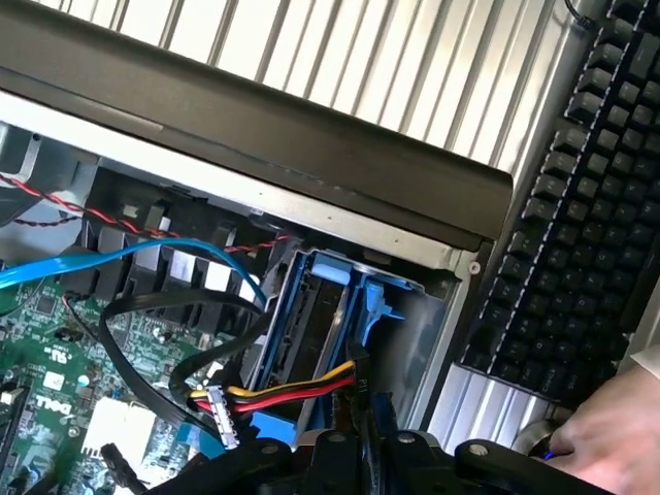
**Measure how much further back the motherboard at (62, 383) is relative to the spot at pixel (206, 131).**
151 mm

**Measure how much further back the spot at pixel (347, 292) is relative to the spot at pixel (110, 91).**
34 mm

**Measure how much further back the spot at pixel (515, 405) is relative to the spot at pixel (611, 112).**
46 mm

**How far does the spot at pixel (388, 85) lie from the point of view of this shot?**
328 mm

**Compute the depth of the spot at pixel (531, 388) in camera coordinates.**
312 mm

